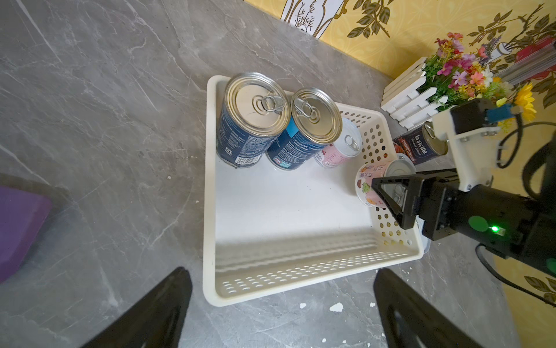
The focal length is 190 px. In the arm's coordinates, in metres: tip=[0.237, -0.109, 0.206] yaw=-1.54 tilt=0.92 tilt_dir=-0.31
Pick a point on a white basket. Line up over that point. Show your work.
White basket: pixel (301, 271)
Where the gripper would land: (220, 261)
Error right in the picture ≈ 0.101 m
Error up in the picture ≈ -0.011 m
Picture right, in the arm's axes = (cos(yaw), sin(yaw)) = (cos(-1.54), sin(-1.54)) = (0.031, -1.000)
Picture up, in the arm's axes = (-sin(yaw), cos(yaw)) = (1.000, 0.031)
Move = error right × picture right + error up × picture up = 0.101 × (0.031, -1.000) + (-0.011) × (1.000, 0.031) = (-0.008, -0.101) m
Goal = tip + move = (0.237, -0.109) + (-0.008, -0.101) = (0.229, -0.210) m
Distance to move = √((-0.008)² + (-0.101)²) = 0.101 m
Lined up already (within 0.02 m)? 0.101 ≥ 0.02, so no
